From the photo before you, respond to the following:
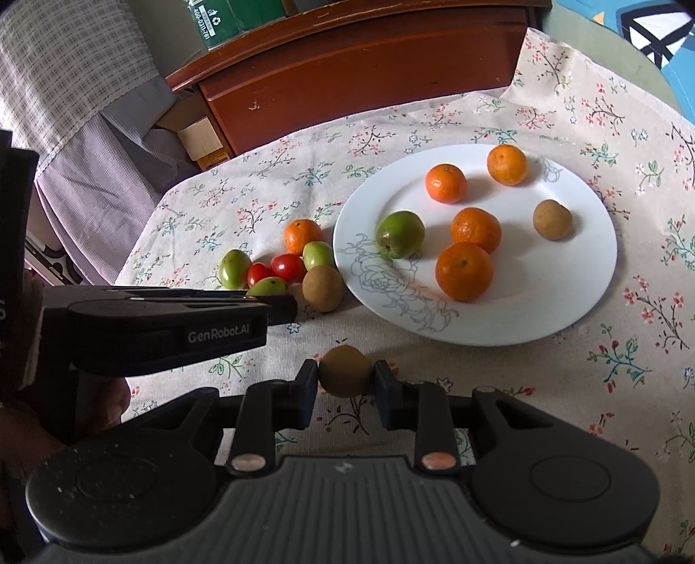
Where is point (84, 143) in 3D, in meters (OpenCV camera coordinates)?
(-0.485, -0.279, 0.413)

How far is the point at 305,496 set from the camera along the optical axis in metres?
0.047

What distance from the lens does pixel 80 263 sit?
0.568 metres

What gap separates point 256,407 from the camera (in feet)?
0.256

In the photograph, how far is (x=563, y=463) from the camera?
0.047 meters

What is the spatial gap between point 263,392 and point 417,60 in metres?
0.397

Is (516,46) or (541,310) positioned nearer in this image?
(541,310)

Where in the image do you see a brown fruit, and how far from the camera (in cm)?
(346, 369), 13.1 cm

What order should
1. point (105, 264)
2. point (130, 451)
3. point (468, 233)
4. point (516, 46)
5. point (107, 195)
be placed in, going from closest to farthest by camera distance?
point (130, 451) → point (468, 233) → point (516, 46) → point (107, 195) → point (105, 264)

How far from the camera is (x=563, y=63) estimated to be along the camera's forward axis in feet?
0.743

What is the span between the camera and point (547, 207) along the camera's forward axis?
6.87 inches

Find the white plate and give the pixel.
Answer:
[564, 303]

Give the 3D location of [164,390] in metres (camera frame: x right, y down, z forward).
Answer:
(-0.134, 0.074, 0.209)

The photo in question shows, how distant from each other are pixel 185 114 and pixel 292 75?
0.393 m

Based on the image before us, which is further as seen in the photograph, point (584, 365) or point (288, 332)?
point (288, 332)

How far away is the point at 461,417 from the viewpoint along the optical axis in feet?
0.276

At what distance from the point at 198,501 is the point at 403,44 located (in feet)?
1.392

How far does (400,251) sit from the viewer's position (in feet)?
0.660

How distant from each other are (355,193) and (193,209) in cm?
24.2
